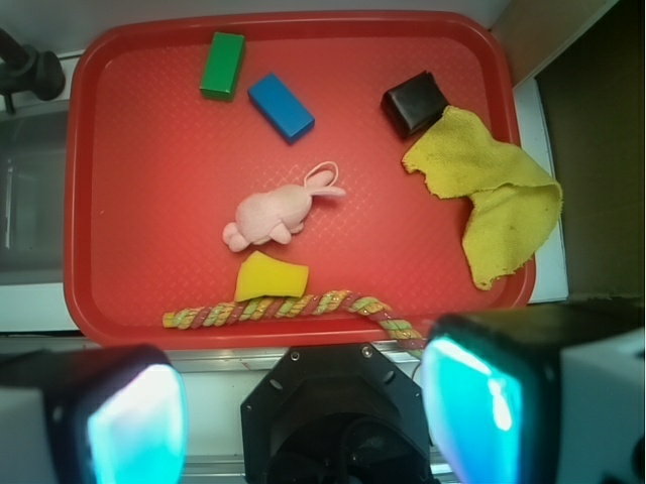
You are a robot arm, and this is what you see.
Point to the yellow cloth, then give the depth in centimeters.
[495, 193], 27.9 centimetres
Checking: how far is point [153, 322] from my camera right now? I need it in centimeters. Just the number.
28.2
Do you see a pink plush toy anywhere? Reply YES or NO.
YES
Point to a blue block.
[282, 106]
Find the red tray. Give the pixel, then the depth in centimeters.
[131, 202], 29.1 centimetres
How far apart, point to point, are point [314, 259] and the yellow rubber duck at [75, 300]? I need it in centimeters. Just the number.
No yellow rubber duck in this image
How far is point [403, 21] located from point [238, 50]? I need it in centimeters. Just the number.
15.7
